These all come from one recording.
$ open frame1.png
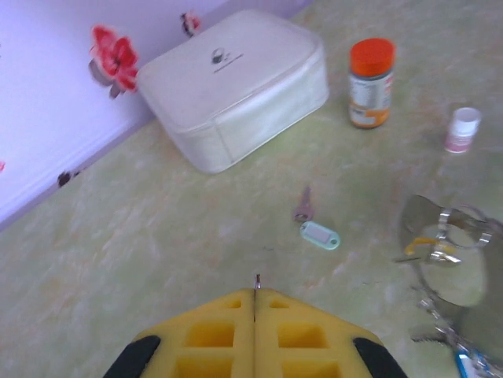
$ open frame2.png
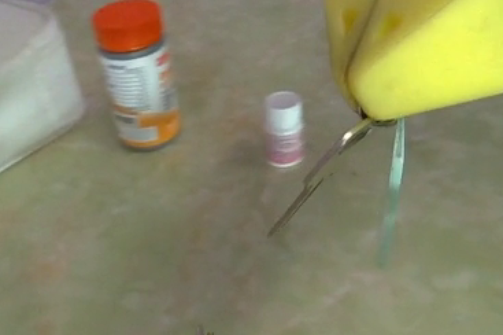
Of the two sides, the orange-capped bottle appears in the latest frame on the left.
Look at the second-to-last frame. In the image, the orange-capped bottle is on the right.
